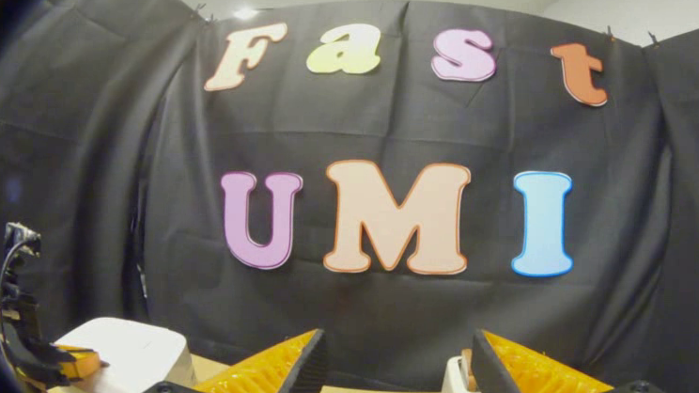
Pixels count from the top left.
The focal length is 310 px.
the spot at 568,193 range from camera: 27.5 inches.
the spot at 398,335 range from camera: 29.1 inches.
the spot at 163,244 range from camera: 33.1 inches.
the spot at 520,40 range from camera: 32.7 inches.
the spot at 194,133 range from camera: 38.2 inches.
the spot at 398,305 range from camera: 29.6 inches.
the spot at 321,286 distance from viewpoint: 31.3 inches.
